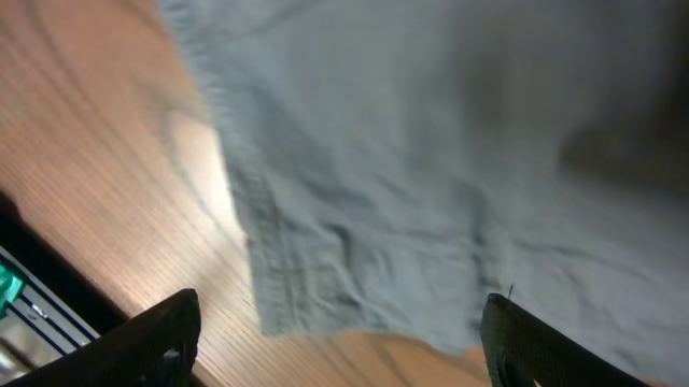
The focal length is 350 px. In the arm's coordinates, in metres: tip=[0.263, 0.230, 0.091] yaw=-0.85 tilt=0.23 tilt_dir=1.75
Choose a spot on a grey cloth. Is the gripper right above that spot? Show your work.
Grey cloth: pixel (401, 106)
Where the gripper would land: (379, 198)
Error right in the picture ~ 0.009 m
Error up in the picture ~ 0.049 m
Picture right, in the arm's axes = (cos(yaw), sin(yaw)) = (cos(-0.85), sin(-0.85)) = (0.660, -0.751)
Picture up, in the arm's axes = (-sin(yaw), cos(yaw)) = (0.751, 0.660)
Move = error right * picture right + error up * picture up = 0.009 * (0.660, -0.751) + 0.049 * (0.751, 0.660) = (0.043, 0.026) m
Goal = tip + move = (0.263, 0.230) + (0.043, 0.026) = (0.306, 0.256) m
Length of the move = sqrt(0.043**2 + 0.026**2) = 0.050 m
Lined up (within 0.02 m)? 0.050 >= 0.02, so no
